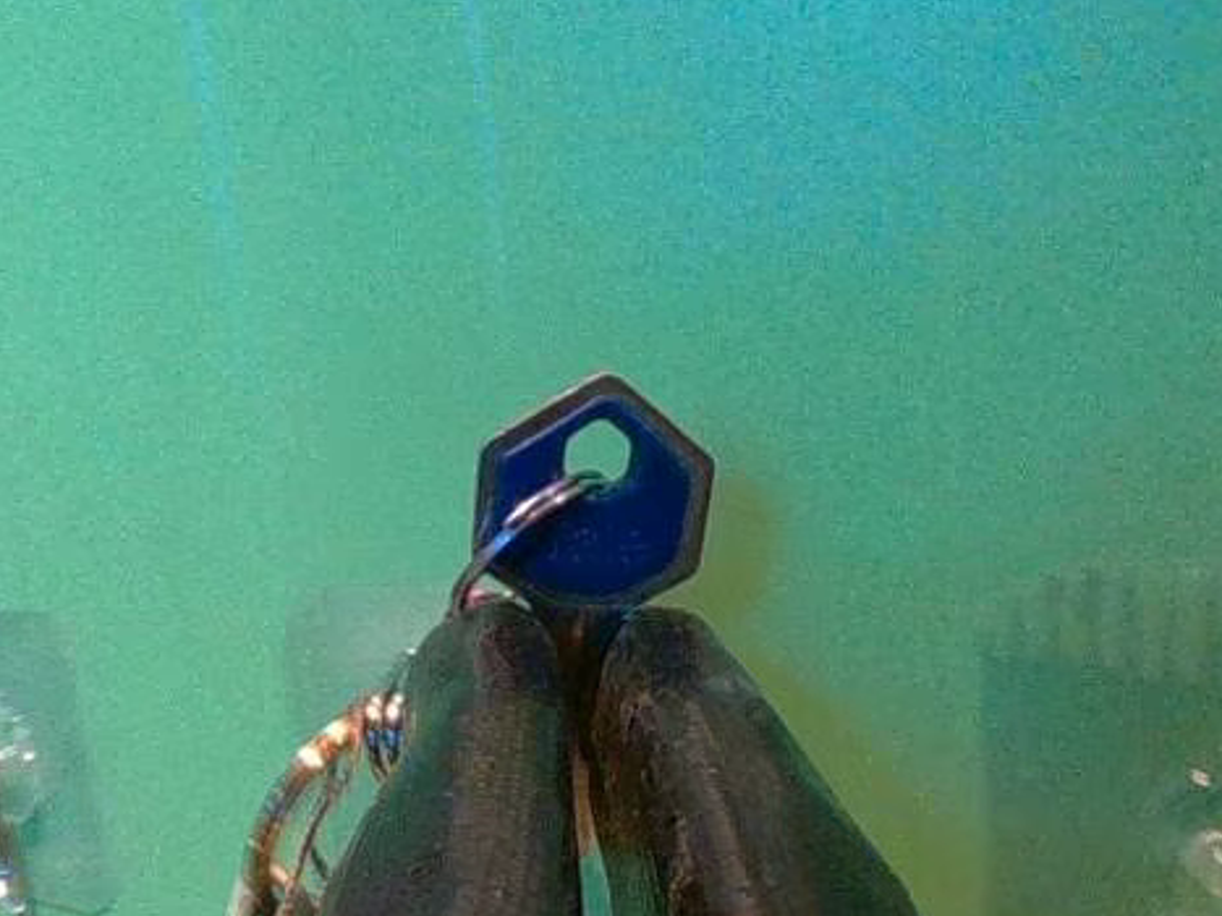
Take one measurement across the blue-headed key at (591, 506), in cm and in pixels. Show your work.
Actual size: about 2.2 cm
Endpoints: (491, 569), (693, 443)
Apparent size = sqrt((693 - 491)^2 + (569 - 443)^2) = 238 px
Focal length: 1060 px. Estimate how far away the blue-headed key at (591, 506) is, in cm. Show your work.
Distance = focal length * actual size / apparent size = 1060 * 2.2 / 238 = 9.8 cm
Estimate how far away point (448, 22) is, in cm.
11.8
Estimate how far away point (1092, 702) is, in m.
0.101
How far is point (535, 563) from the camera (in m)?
0.099
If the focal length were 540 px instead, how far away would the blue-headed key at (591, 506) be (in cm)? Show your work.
Distance = focal length * actual size / apparent size = 540 * 2.2 / 238 = 5.0 cm
